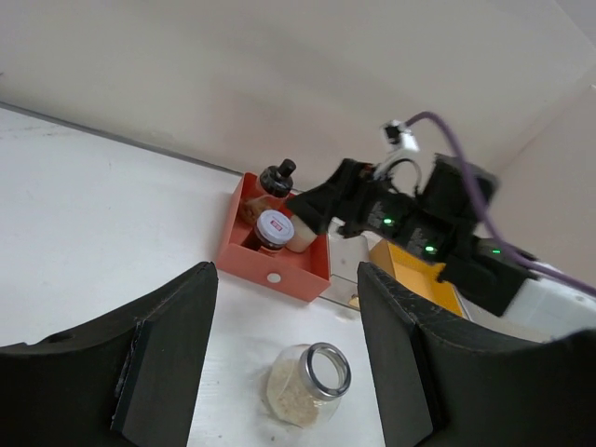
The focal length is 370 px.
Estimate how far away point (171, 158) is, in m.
0.682
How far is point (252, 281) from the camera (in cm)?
60.1
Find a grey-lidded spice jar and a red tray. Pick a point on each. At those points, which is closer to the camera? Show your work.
Grey-lidded spice jar: pixel (311, 376), depth ≈ 42.5 cm
Red tray: pixel (301, 275), depth ≈ 58.5 cm
Compare the depths: 42.5 < 58.5
Closer to the camera: grey-lidded spice jar
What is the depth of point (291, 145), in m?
0.764
